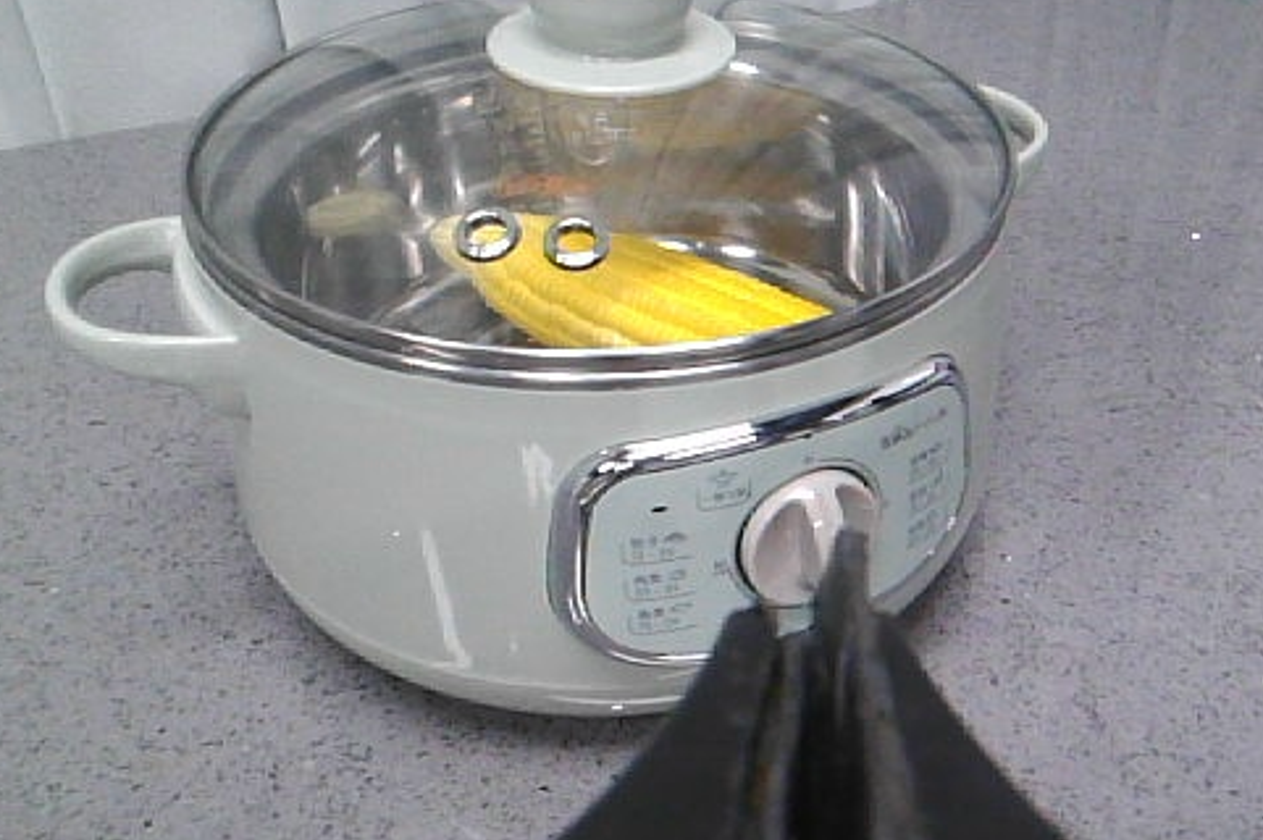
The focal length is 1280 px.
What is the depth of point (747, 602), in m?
0.33
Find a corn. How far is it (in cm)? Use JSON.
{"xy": [649, 295], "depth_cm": 40.2}
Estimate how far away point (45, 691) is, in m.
0.38
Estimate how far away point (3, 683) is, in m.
0.39
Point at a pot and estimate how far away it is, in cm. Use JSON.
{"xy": [526, 518], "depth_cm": 31.2}
